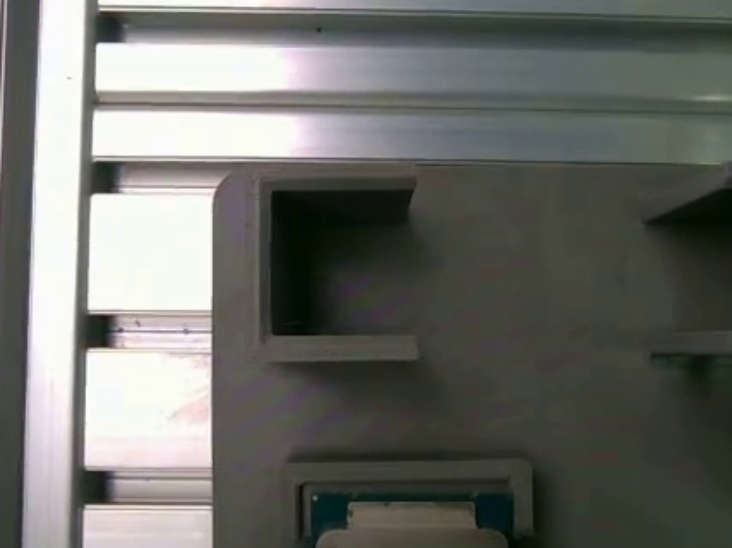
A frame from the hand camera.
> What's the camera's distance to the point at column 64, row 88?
Roughly 7.0 inches from the viewpoint.
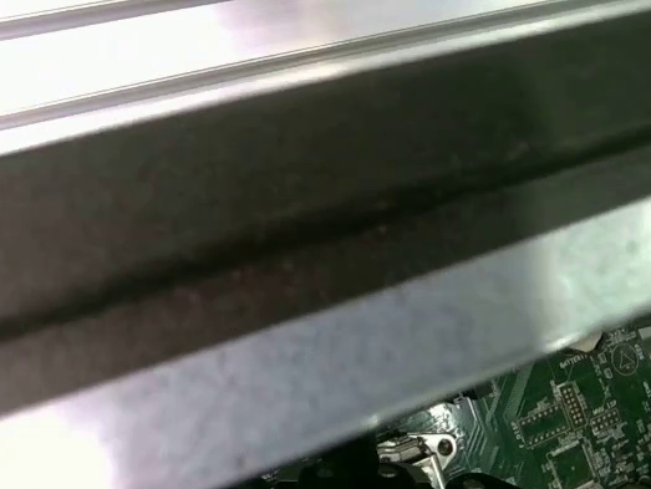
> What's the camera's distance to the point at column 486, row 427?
Roughly 7.2 inches from the viewpoint.
